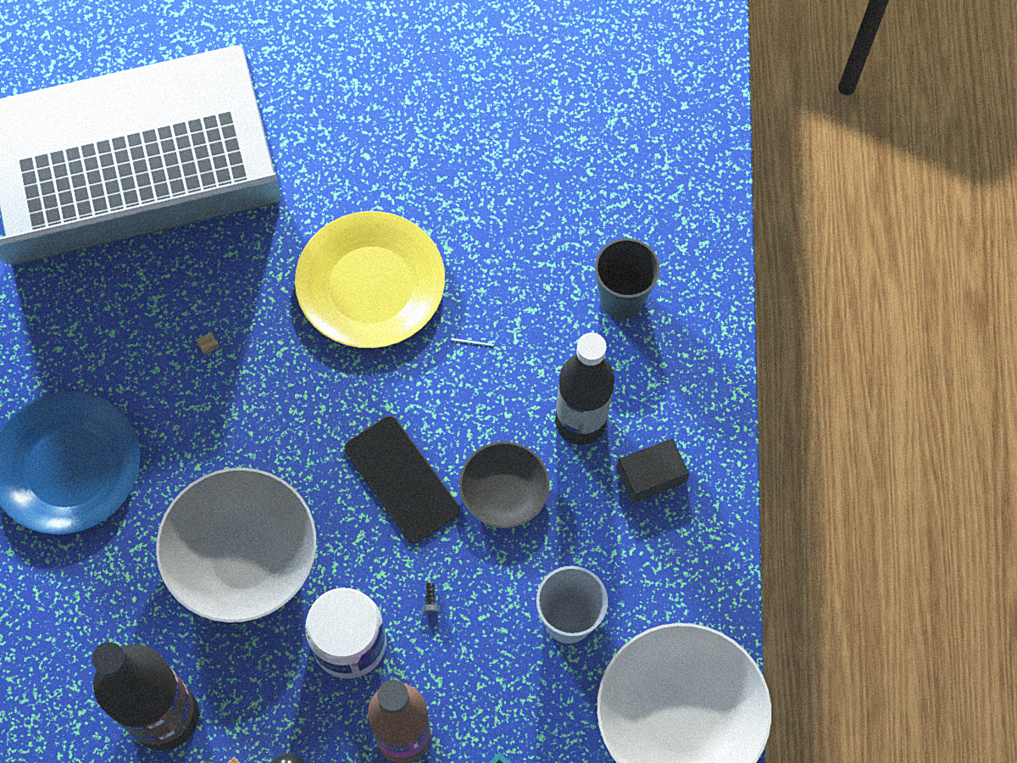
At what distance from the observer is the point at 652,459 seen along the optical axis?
6.526 feet

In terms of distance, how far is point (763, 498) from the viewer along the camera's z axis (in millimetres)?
2651

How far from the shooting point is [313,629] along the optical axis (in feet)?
6.08

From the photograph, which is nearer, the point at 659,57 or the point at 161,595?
the point at 161,595

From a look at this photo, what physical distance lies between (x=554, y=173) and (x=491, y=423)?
1.098ft

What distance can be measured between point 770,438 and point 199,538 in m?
1.04

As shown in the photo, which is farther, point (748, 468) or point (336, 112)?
point (336, 112)

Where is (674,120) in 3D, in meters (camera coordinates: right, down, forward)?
(0.206, -0.324, 2.184)

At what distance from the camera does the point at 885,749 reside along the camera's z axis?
8.262ft

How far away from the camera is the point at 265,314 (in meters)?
2.08

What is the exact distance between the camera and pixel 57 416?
2.03 metres

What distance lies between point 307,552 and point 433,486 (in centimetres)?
16.5

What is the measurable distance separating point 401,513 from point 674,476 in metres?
0.31

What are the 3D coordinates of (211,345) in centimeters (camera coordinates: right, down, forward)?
(-34.8, -4.2, 205.8)

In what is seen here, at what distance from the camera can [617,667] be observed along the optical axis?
1899mm

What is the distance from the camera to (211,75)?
7.173 feet

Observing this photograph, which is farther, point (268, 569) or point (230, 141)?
point (230, 141)
